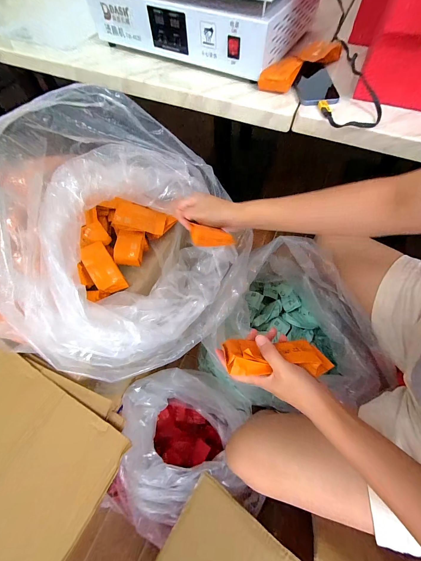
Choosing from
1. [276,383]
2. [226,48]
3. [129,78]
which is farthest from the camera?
[129,78]

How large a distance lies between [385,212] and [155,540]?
0.817 m

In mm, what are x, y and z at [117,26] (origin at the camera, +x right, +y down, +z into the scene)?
(-202, -554, 511)

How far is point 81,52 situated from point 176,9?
262 mm

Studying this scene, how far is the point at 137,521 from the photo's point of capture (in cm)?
53.7

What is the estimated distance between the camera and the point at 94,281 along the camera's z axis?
18.82 inches

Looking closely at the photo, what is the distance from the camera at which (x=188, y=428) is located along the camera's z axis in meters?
0.789

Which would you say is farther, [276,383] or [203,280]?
[203,280]

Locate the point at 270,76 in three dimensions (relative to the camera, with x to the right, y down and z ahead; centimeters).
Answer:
(11.5, -38.6, 43.6)

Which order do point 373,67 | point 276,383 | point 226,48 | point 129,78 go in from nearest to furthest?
point 276,383 → point 373,67 → point 226,48 → point 129,78

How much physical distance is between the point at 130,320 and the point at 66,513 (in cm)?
43.3

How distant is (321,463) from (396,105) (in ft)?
2.100

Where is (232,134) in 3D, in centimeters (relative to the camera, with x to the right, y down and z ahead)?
(4.9, -31.7, 49.9)

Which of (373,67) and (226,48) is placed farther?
(226,48)

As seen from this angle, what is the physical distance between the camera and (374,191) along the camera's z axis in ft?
0.962

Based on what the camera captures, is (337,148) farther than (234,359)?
Yes

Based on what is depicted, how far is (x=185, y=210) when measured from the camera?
380mm

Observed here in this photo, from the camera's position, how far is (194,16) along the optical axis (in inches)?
17.07

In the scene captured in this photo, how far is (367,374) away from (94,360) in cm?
60.6

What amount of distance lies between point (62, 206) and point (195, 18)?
433 mm

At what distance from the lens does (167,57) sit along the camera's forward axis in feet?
1.676

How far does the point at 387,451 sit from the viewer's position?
0.237 m

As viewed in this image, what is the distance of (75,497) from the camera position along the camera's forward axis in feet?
1.538
